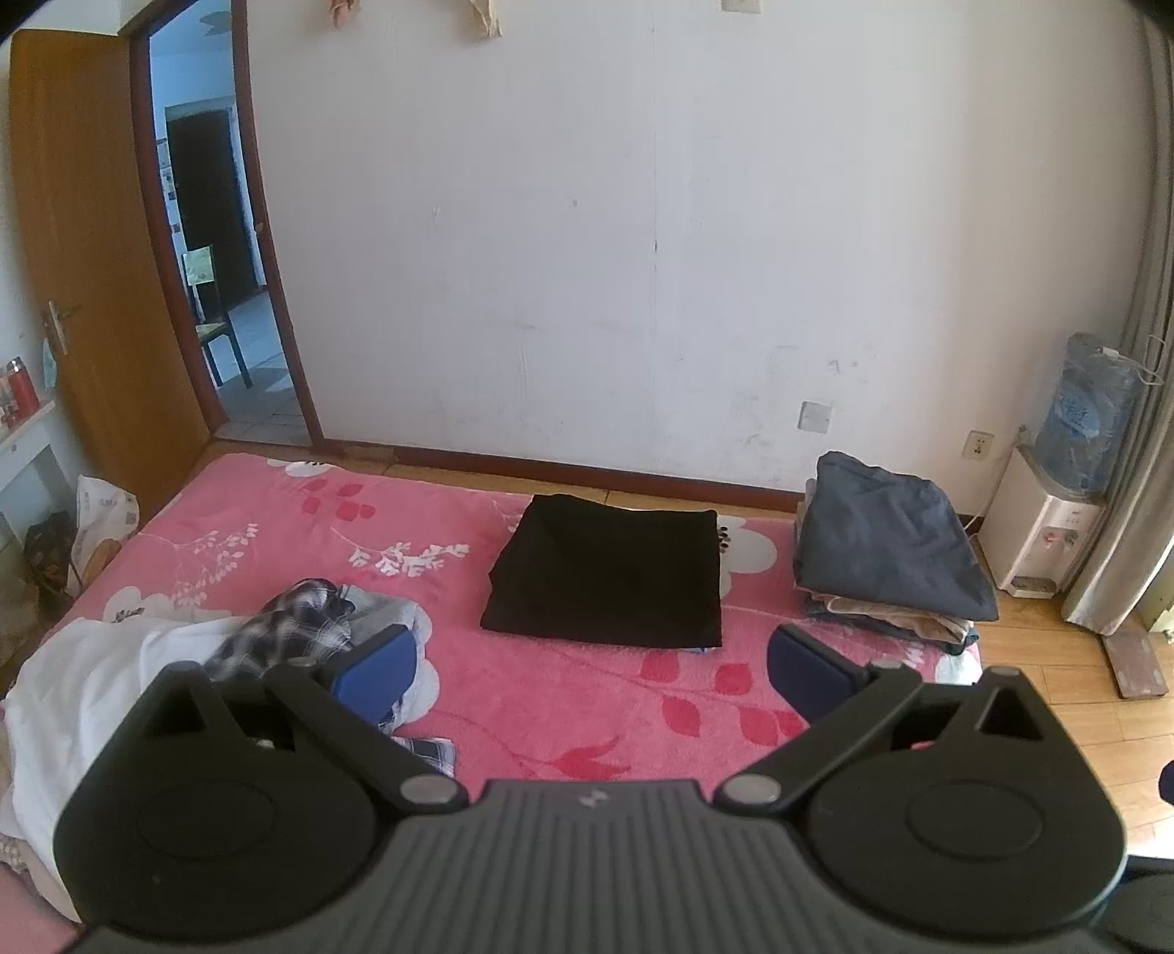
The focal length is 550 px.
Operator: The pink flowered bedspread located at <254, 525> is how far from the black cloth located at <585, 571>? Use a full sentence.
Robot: The vector from the black cloth located at <585, 571> to the pink flowered bedspread located at <254, 525> has a length of 0.573 m.
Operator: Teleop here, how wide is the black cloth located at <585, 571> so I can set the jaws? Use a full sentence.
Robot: Edge to edge, the black cloth located at <585, 571> spans 0.277 m.
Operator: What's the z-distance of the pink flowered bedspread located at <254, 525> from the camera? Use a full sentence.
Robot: The distance from the camera to the pink flowered bedspread located at <254, 525> comes out to 0.801 m.
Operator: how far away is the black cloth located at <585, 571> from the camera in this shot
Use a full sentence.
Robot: Seen from the camera, the black cloth located at <585, 571> lies at a depth of 0.678 m.
